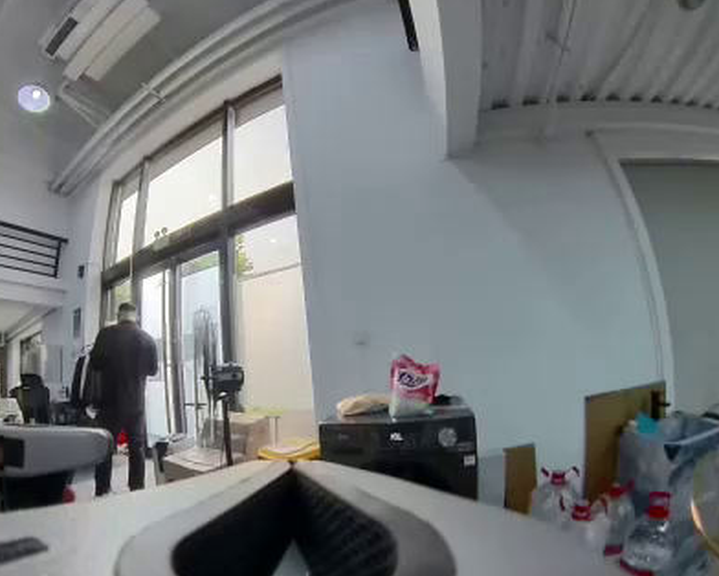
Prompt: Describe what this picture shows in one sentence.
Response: A wide-angle view of a bright, high-ceilinged room shows a person in dark clothes near tall windows, a black front-loading machine with a pink and white bag on top, and clear plastic bottles at the lower right.

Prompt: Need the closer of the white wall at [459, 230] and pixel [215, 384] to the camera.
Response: pixel [215, 384]

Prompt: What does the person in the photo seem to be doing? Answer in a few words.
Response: Standing near the windows

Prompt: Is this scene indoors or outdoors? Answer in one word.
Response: Indoors

